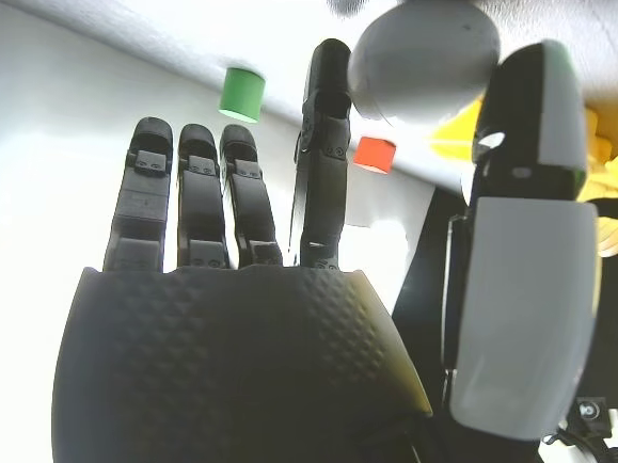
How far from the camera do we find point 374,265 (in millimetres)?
635

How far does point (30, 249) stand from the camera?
1.107ft

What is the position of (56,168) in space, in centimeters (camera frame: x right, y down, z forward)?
(-25.1, -6.3, 33.8)

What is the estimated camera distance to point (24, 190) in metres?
0.326

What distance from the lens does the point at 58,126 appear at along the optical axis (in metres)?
0.333

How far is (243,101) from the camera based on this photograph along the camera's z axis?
30.1 centimetres

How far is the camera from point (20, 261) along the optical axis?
0.335 metres

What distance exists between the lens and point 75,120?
34.0cm

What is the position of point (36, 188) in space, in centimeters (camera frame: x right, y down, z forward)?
(-26.7, -4.3, 33.2)

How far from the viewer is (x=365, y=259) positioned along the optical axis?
61.7 centimetres

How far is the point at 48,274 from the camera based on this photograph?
350 mm

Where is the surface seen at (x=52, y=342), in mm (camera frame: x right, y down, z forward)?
(-281, 122, 362)
